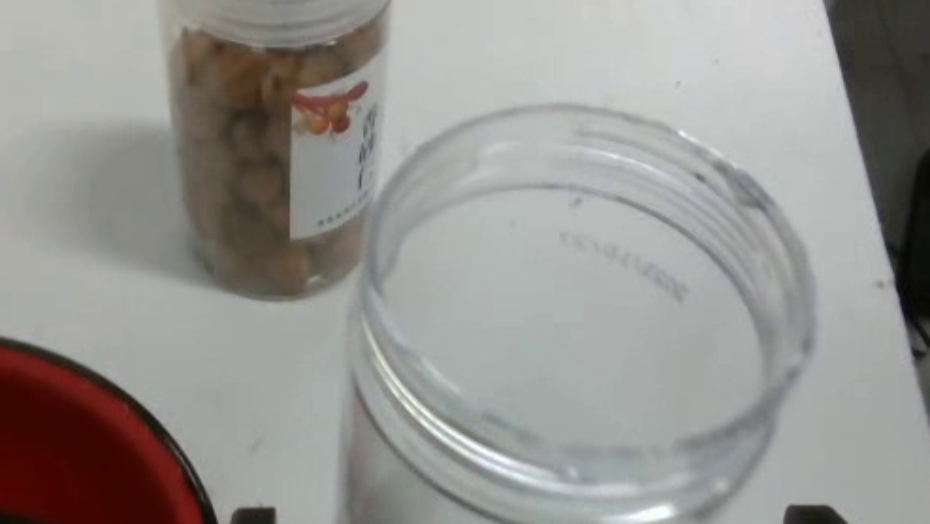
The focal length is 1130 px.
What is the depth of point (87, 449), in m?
0.288
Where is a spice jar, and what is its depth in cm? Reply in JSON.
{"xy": [273, 40], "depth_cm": 28.6}
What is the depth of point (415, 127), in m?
0.419
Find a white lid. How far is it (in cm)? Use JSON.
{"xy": [253, 2], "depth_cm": 27.7}
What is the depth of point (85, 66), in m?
0.427
